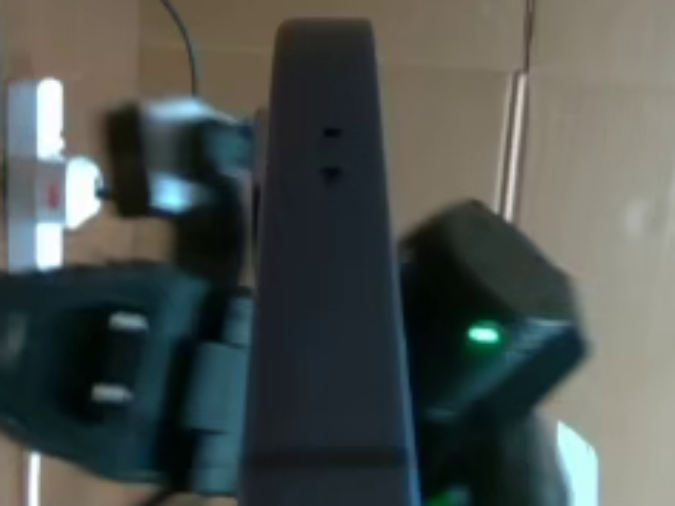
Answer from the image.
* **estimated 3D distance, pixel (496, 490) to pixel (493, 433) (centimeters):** 2.5
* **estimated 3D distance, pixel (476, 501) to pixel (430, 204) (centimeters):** 75.1
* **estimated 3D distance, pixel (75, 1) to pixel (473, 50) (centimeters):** 45.7
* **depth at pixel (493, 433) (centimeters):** 35.2
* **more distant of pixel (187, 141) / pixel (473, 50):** pixel (473, 50)
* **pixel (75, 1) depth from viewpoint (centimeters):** 80.7
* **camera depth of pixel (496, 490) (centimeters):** 35.9
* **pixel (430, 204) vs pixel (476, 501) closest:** pixel (476, 501)
